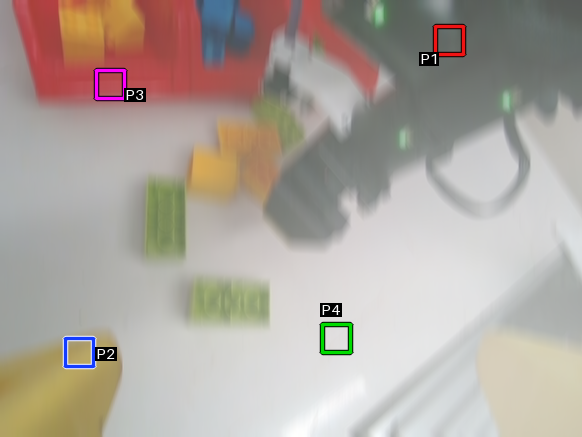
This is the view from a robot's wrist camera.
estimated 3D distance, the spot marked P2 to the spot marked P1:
184 millimeters
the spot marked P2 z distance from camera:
79 millimeters
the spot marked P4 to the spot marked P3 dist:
298 millimeters
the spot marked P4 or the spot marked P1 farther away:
the spot marked P4
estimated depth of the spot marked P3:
295 millimeters
